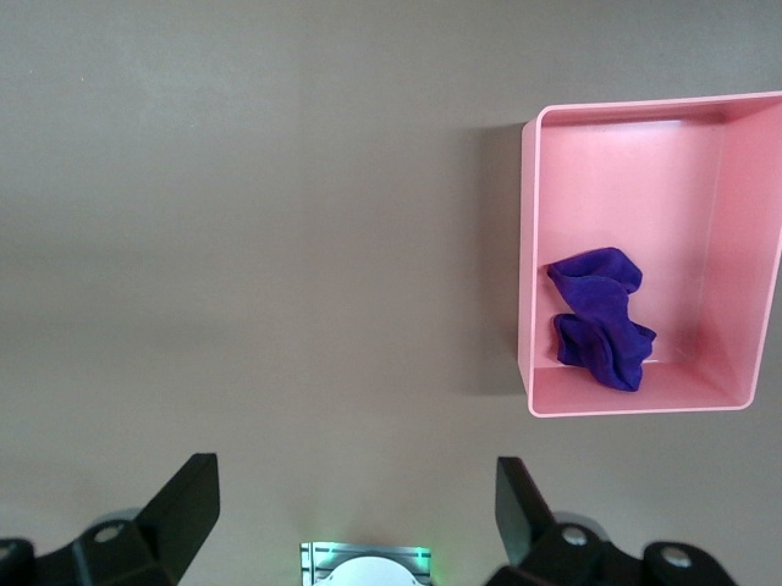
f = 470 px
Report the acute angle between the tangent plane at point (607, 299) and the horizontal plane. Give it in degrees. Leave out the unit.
17
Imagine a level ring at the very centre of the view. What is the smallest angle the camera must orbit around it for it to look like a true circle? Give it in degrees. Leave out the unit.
18
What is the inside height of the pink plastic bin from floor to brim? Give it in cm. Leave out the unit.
9.7
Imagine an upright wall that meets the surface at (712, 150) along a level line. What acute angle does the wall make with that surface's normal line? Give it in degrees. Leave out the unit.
2
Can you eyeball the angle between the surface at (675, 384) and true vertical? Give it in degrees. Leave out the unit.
3
